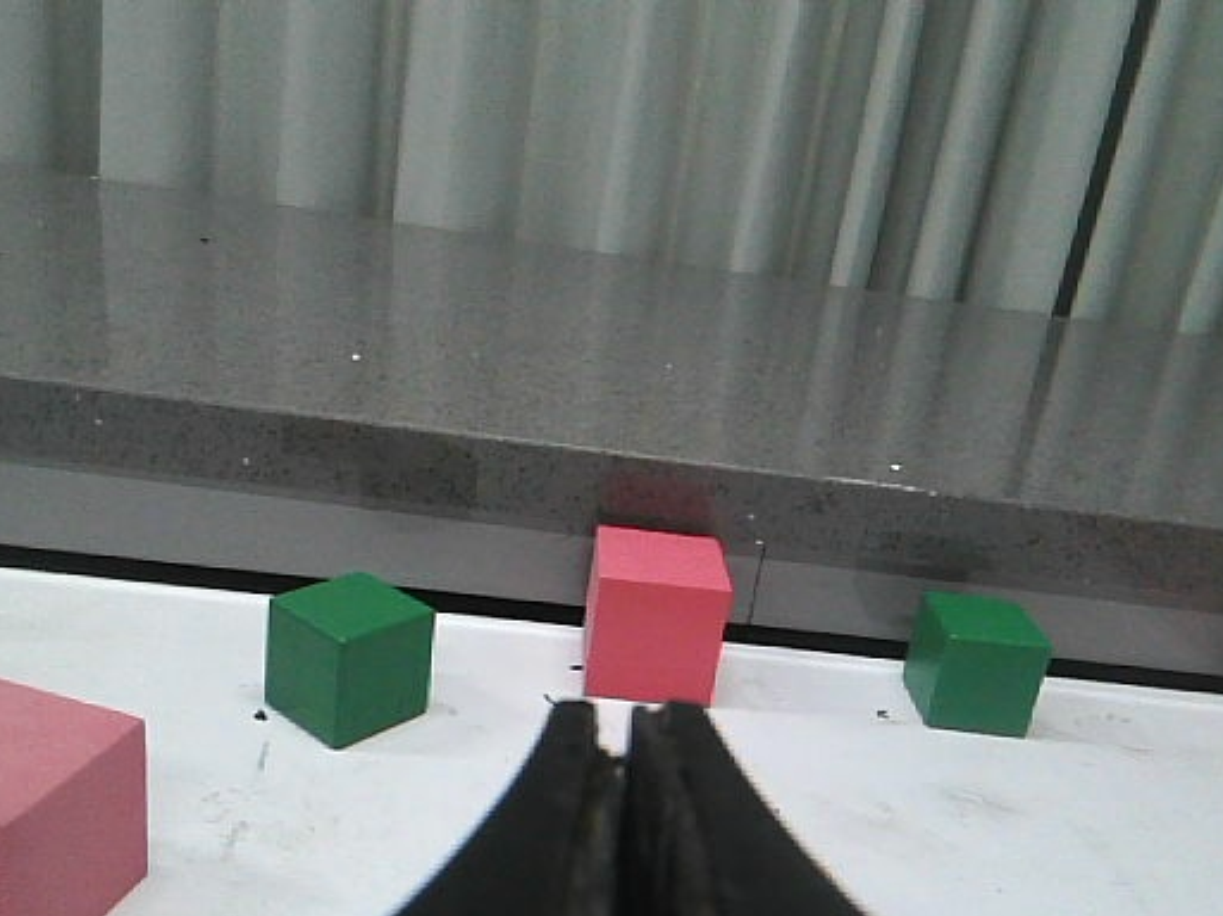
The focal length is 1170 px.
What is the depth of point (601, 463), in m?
0.564
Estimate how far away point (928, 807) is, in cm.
48.8
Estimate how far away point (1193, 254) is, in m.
1.194
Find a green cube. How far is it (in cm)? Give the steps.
Location: (349, 642)
Edge pixels: (345, 745), (353, 574)
Span in the image = √((353 - 345)² + (745 - 574)²) = 171 px
Real span ≈ 7.2 cm
Depth = focal length × real span / span in the image = 1170 × 7.2 / 171 = 49.3 cm
